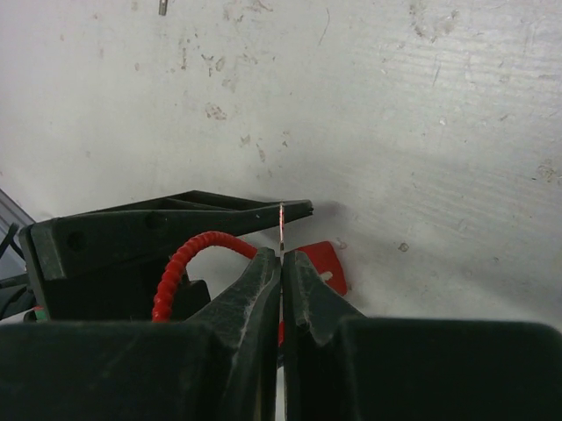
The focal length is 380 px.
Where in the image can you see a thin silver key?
[281, 226]

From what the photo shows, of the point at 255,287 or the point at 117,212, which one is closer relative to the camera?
the point at 255,287

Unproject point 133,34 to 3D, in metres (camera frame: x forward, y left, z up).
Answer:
(0.314, 0.122, 0.145)

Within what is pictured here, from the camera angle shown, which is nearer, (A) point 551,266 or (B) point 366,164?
(A) point 551,266

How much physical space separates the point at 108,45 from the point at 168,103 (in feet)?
0.323

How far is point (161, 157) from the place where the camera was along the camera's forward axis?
1.045 ft

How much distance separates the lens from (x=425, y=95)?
0.180 meters

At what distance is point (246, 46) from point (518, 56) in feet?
0.509

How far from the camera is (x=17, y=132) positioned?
1.656ft

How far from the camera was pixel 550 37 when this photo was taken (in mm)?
147

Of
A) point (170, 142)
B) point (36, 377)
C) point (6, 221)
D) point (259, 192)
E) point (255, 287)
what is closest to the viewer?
point (36, 377)

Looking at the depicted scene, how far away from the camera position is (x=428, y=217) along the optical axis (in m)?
0.189

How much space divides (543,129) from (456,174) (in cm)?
3.9

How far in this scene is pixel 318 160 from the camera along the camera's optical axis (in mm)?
224

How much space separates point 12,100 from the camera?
498mm

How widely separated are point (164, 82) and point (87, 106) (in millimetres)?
130

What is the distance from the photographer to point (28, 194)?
1.699ft

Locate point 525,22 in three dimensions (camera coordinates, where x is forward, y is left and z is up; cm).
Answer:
(15.1, -10.0, 7.7)
